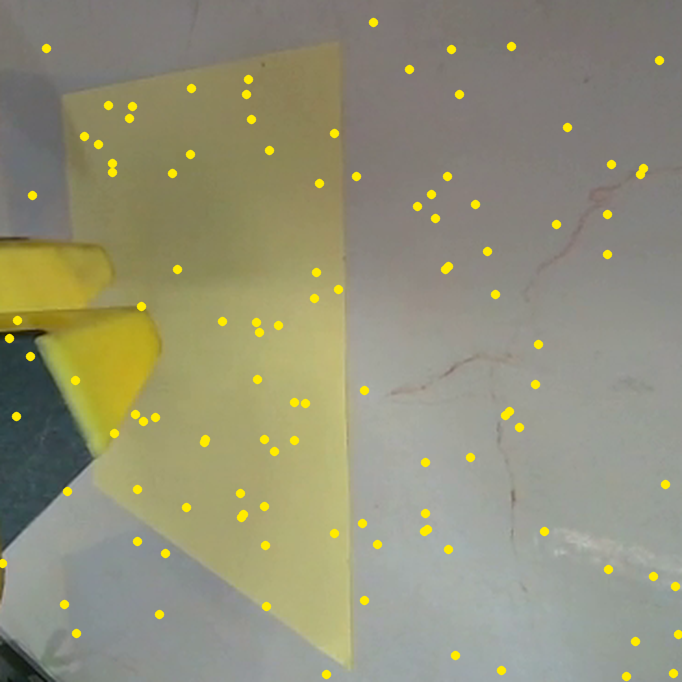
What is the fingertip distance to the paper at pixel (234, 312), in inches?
Roughly 6.7 inches
